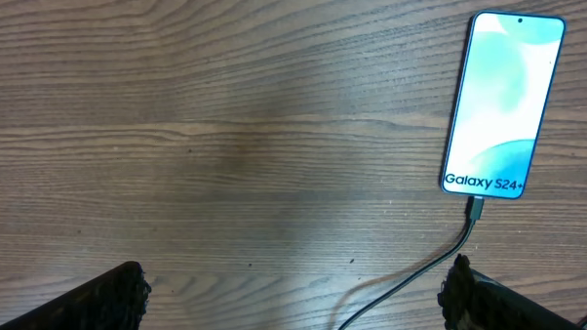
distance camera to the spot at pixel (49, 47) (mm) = 300
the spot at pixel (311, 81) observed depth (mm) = 288
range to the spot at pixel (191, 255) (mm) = 331
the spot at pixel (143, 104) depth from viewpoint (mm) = 304
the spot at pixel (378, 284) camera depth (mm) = 322
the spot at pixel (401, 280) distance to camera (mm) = 319
